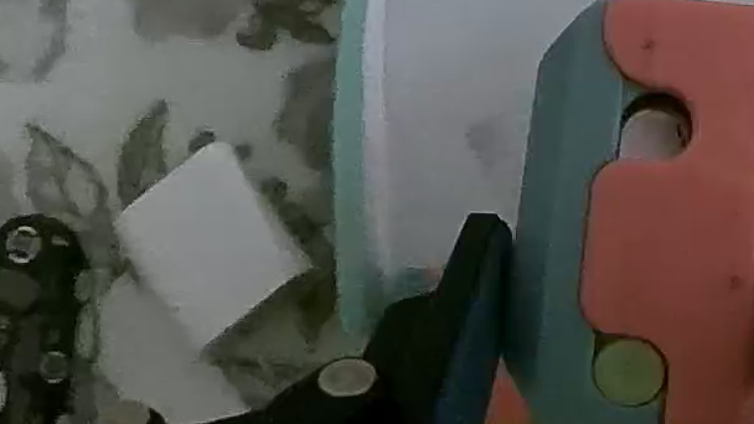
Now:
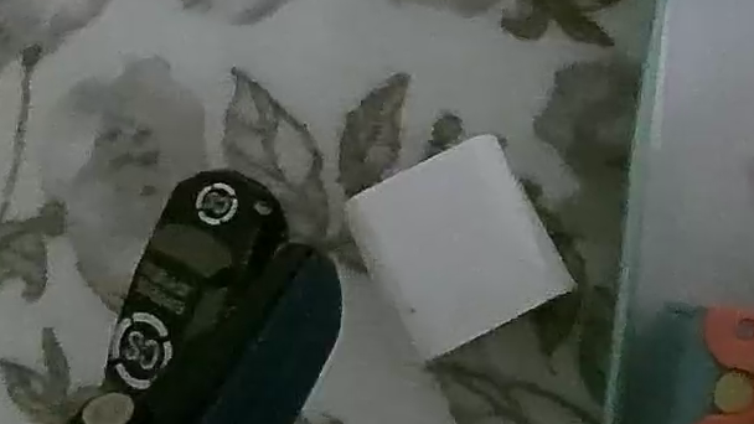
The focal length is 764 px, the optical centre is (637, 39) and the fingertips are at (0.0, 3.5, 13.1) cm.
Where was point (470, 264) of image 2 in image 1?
[215, 259]
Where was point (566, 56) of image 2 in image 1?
[296, 59]
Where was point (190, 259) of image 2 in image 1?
[7, 296]
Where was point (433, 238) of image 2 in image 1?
[187, 242]
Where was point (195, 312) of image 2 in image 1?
[17, 341]
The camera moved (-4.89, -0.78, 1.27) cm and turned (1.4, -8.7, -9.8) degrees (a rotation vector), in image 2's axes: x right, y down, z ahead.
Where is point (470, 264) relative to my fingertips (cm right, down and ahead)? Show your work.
Match in image 1: (215, 259)
Lens distortion: too large to triangulate
Depth ≈ 16.2 cm
Right of the camera ≈ -3.7 cm
Down from the camera ≈ 5.0 cm
From the fingertips = (right, down, depth) − fingertips = (-3.7, 5.0, 16.2) − (0.0, 3.5, 13.1) = (-3.7, 1.5, 3.1) cm
Between the fingers? no
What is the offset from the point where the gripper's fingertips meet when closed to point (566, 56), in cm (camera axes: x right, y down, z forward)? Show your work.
Match in image 1: (296, 59)
Lens distortion: too large to triangulate
Depth ≈ 21.2 cm
Right of the camera = (x − centre x) × depth / focal length = (566 − 637) × 21.2 / 764 = -2.0 cm
Down from the camera = (y − centre y) × depth / focal length = (56 − 39) × 21.2 / 764 = 0.5 cm
From the fingertips = (right, down, depth) − fingertips = (-2.0, 0.5, 21.2) − (0.0, 3.5, 13.1) = (-2.0, -3.0, 8.1) cm
Between the fingers? no
